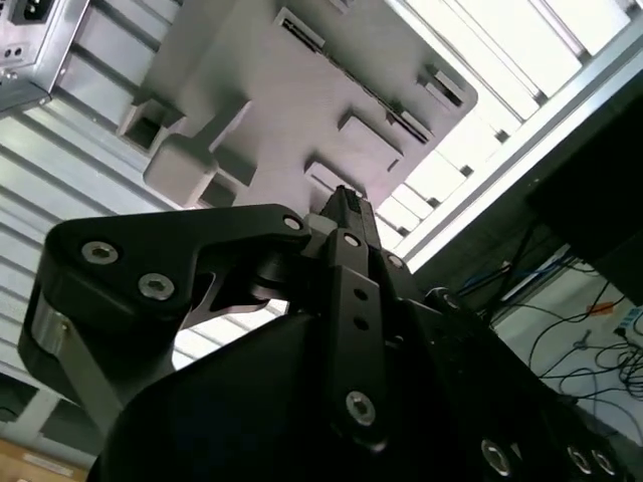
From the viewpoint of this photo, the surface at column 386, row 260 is 12.5 centimeters away.
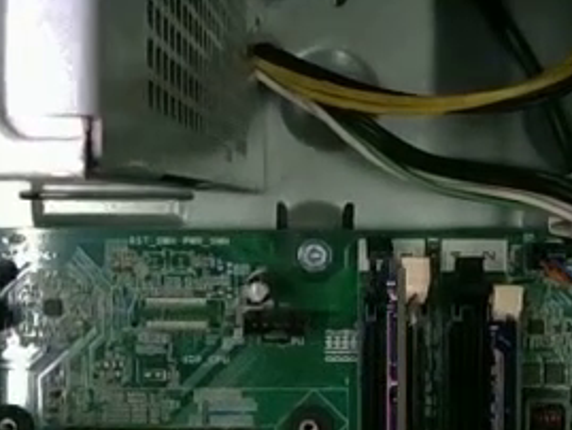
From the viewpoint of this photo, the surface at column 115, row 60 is 7.5 centimeters away.
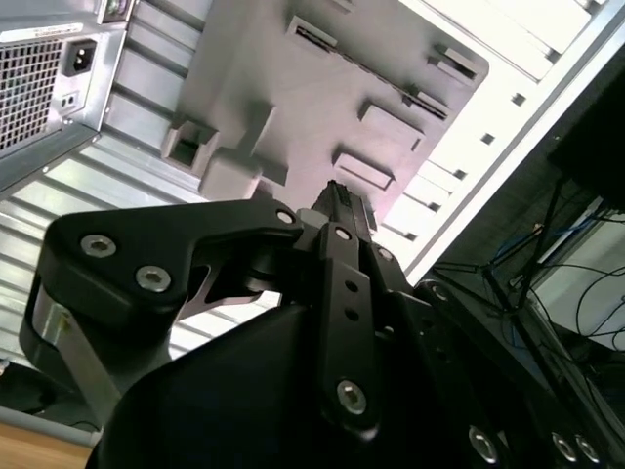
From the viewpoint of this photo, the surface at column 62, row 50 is 25.6 centimeters away.
